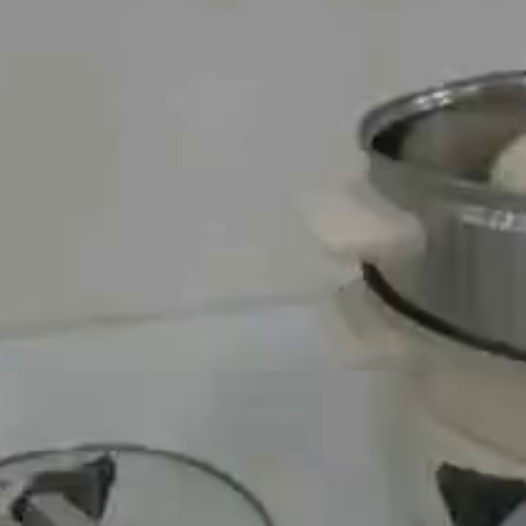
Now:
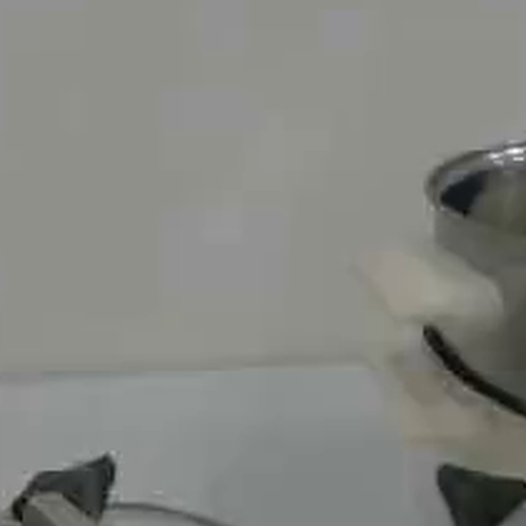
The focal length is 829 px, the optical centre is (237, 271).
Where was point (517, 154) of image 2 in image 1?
[443, 96]
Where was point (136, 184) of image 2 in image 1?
[87, 145]
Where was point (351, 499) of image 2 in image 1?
[312, 431]
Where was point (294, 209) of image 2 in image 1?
[243, 160]
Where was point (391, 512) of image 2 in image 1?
[350, 439]
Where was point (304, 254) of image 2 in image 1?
[255, 203]
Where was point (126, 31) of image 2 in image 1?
out of view
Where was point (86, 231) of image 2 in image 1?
[42, 194]
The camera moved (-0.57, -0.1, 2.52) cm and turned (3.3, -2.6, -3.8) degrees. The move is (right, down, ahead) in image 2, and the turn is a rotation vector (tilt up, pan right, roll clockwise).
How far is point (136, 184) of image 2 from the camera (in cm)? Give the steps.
In image 1: (87, 145)
Lens distortion: small
Without the rotation = (87, 145) rotated by (-3.3, 2.6, 3.8) degrees = (133, 186)
Shift in x = 133 - 136 = -3 px, too small to triangulate
Depth ≈ 69.4 cm
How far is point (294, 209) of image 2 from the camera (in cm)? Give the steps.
In image 1: (243, 160)
Lens distortion: small
Without the rotation = (243, 160) rotated by (-3.3, 2.6, 3.8) degrees = (286, 210)
Shift in x = 286 - 294 = -8 px, too small to triangulate
Depth ≈ 69.6 cm
